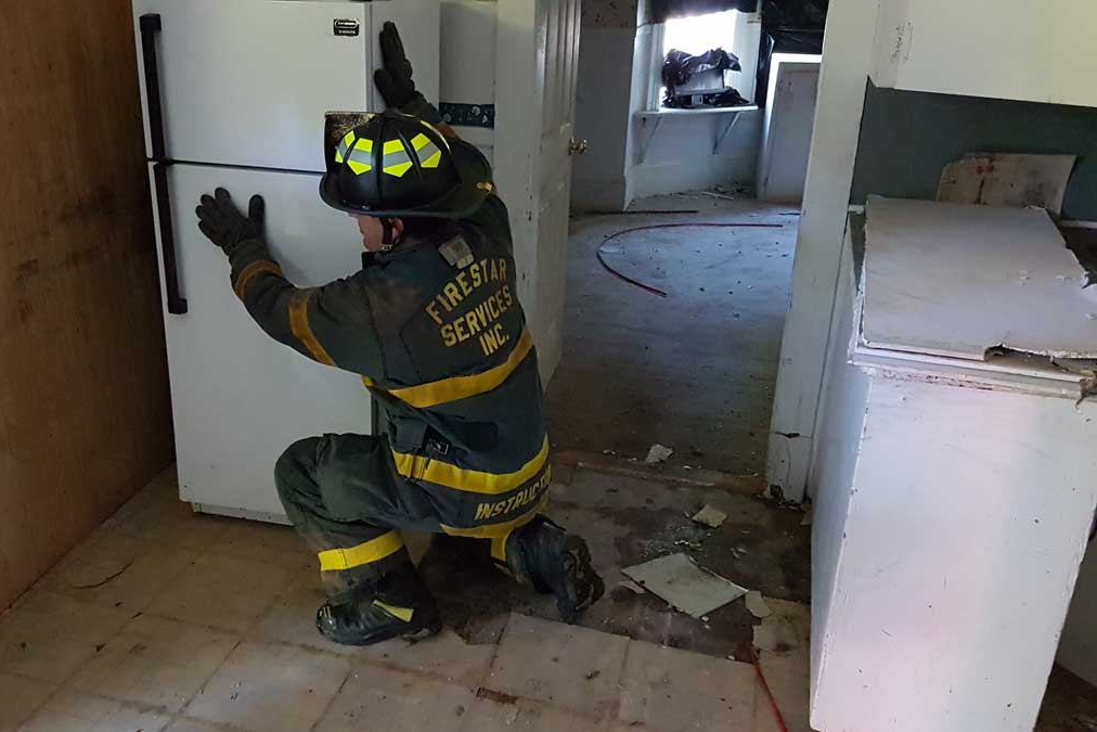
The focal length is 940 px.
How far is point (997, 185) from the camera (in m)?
2.328
